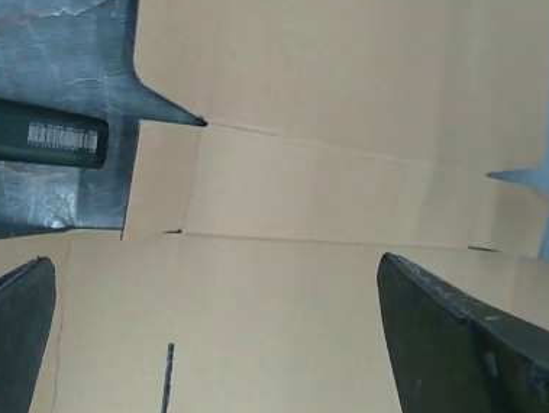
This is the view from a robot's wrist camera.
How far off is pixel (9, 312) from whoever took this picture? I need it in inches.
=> Approximately 4.4 in
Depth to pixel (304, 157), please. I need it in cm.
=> Approximately 35.1 cm
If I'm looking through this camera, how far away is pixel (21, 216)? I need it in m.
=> Approximately 0.252 m
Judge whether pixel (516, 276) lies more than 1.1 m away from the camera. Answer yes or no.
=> No
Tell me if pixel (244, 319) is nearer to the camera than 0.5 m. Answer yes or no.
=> Yes
